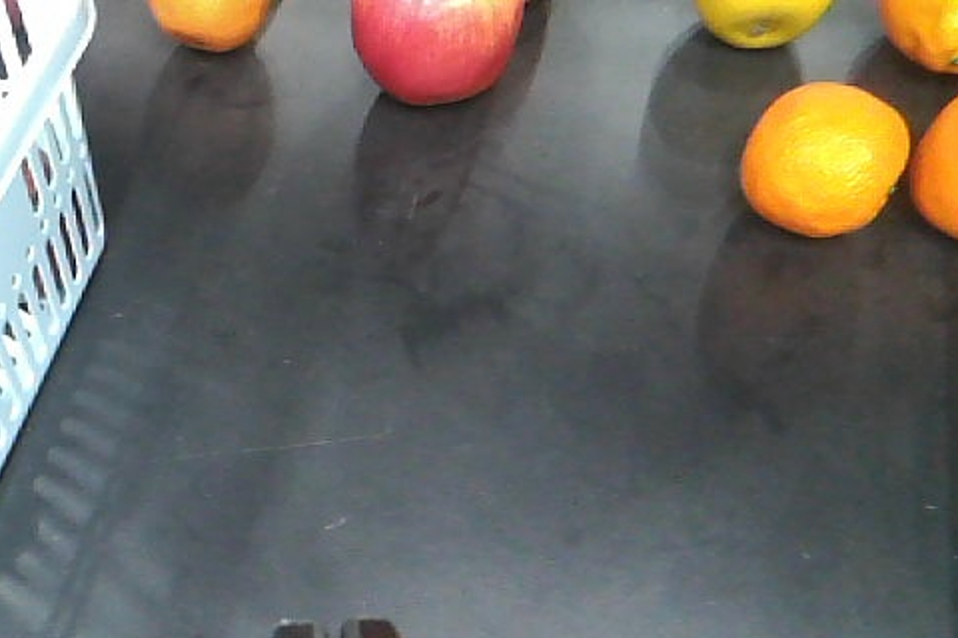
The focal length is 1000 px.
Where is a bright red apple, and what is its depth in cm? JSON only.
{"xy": [432, 50], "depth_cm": 52.4}
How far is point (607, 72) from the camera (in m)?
0.588
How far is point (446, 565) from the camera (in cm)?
41.9
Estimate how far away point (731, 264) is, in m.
0.503
